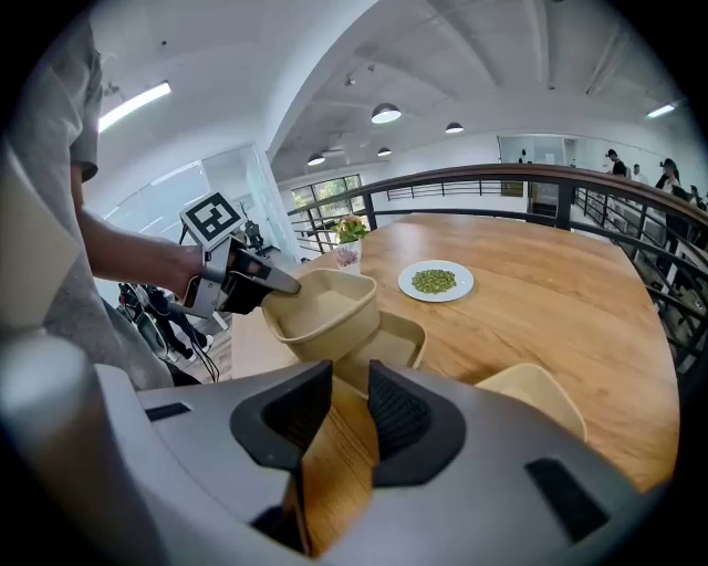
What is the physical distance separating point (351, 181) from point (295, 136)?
9.063 ft

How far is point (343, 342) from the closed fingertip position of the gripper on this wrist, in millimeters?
61

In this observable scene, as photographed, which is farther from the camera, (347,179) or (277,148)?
(347,179)

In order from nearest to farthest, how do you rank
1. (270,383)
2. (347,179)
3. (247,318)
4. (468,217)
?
(270,383), (247,318), (468,217), (347,179)

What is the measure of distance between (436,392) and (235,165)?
423.8 cm

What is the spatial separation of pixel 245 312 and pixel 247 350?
0.409 feet

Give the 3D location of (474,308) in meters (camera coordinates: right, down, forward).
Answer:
(0.203, 0.051, 0.245)

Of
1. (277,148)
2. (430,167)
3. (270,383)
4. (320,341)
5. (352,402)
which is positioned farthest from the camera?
(430,167)

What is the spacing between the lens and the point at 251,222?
4.081m

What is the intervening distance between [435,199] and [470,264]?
269.08 inches

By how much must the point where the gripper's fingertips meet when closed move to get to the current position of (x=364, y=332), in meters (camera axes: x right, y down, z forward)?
(0.018, 0.006, 0.075)

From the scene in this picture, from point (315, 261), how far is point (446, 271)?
457mm

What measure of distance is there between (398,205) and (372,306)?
7912 mm

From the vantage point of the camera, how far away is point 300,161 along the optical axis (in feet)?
14.567

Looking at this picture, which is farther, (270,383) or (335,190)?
(335,190)

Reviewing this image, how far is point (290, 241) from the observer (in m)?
3.012

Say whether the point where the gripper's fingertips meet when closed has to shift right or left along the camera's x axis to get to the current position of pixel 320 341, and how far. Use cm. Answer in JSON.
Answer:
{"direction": "left", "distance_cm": 2.6}

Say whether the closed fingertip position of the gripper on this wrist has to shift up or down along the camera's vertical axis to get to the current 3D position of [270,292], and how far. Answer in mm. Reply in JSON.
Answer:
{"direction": "up", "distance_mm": 33}

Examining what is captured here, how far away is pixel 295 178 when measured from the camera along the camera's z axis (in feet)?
15.100

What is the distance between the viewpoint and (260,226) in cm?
424.3

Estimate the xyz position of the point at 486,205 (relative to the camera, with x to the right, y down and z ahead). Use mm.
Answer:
(4234, -2391, 4267)

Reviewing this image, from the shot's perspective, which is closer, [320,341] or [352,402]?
[320,341]

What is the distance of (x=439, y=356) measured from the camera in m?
0.199

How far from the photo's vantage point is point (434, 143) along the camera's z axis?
175.35 inches

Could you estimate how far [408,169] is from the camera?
5.640m

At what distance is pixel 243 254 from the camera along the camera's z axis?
7.53 inches

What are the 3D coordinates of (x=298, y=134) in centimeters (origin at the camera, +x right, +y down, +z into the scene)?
(-165.5, -426.8, 383.3)
